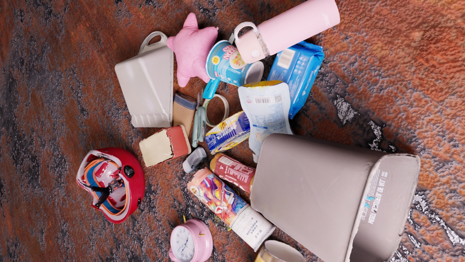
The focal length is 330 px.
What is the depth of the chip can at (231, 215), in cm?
76.4
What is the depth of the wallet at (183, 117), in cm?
93.2
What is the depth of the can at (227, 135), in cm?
79.1
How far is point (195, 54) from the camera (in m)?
0.829
